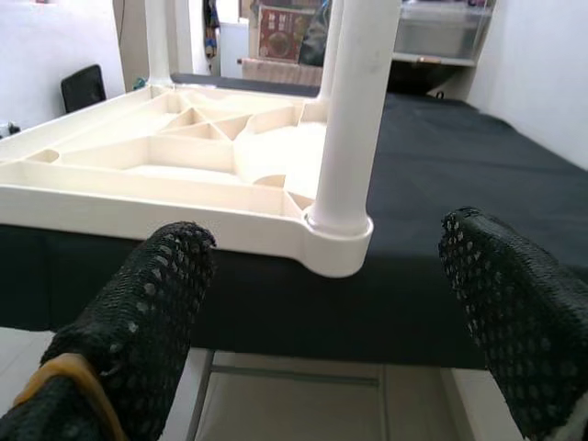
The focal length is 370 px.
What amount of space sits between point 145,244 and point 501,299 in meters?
0.07

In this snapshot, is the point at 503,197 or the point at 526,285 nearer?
the point at 526,285

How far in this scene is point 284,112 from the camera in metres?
0.61

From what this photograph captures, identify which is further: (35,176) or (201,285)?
(35,176)

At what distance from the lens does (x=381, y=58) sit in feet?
0.67

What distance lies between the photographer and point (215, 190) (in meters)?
0.29

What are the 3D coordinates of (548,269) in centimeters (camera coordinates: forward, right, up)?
(6.7, 4.5, -0.9)

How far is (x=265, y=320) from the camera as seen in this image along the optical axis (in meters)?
0.27

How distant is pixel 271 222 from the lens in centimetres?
25.0

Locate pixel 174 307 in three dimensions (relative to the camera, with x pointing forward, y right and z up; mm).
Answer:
(74, -24, -18)

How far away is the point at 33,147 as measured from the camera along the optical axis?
0.38 m

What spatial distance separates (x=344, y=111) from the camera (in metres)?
0.22

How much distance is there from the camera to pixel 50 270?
0.27 meters

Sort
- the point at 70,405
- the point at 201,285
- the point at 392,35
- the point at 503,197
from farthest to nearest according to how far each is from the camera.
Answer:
the point at 503,197
the point at 392,35
the point at 201,285
the point at 70,405

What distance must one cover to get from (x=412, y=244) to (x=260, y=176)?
0.461 feet

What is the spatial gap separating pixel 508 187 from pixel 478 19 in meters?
0.77

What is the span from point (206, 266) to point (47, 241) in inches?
9.08

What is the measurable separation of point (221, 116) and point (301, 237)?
35.9cm

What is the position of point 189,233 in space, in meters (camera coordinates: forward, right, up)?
(0.087, -0.025, -0.004)

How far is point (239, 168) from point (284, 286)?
17.6 centimetres

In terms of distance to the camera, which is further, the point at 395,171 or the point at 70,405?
the point at 395,171

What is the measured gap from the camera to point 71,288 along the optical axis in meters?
0.27

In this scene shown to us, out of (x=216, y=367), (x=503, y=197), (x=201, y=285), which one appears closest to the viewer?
(x=201, y=285)
